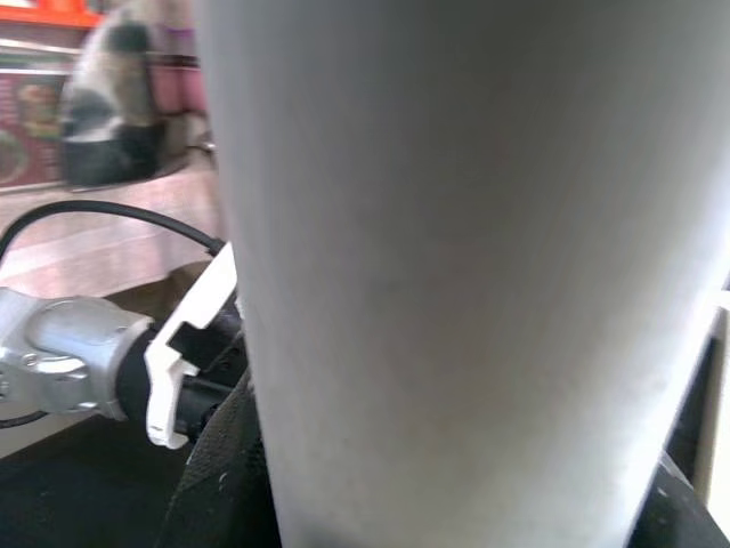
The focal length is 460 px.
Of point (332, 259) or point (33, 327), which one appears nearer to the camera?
point (332, 259)

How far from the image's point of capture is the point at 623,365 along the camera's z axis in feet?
0.167

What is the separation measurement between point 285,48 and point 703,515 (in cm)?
8.0

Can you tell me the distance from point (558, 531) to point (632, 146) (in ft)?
0.163

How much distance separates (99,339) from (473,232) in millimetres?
257

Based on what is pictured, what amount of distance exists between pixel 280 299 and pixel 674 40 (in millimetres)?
46

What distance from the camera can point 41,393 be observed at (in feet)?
0.822

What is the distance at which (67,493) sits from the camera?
0.285 metres

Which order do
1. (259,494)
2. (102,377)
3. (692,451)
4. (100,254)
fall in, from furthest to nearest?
(100,254), (692,451), (102,377), (259,494)

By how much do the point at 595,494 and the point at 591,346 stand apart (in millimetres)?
25

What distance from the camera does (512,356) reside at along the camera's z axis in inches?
1.96

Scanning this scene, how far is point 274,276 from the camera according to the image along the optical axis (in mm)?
55

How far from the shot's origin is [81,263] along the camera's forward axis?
0.753m

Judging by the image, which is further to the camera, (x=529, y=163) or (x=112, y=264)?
(x=112, y=264)

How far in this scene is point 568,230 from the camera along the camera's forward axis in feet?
0.146

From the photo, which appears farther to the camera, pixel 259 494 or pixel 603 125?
pixel 259 494

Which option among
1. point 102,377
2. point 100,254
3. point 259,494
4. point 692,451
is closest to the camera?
point 259,494

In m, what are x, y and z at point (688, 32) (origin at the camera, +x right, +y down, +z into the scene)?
(0.027, -0.020, 0.039)

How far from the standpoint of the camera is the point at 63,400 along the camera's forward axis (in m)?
0.250

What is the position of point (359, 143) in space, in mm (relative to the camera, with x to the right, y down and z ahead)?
(-1, -12, 45)

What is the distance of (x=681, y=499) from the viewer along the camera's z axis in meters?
0.066

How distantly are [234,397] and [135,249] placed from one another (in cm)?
83.5

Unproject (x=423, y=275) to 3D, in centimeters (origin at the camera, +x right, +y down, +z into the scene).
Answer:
(0.6, 0.1, 4.8)
